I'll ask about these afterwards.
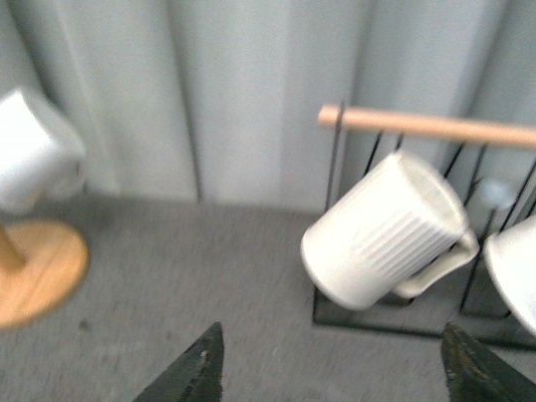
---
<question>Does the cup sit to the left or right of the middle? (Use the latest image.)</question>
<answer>right</answer>
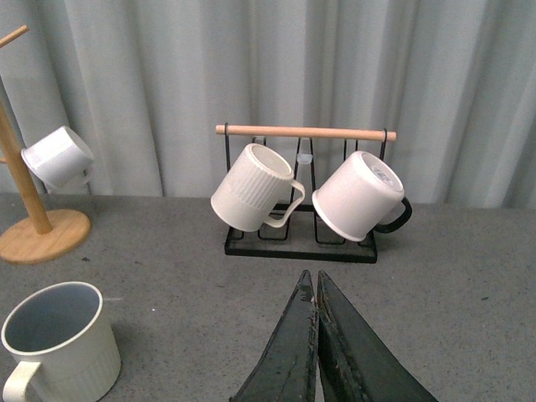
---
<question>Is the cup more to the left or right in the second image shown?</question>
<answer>left</answer>
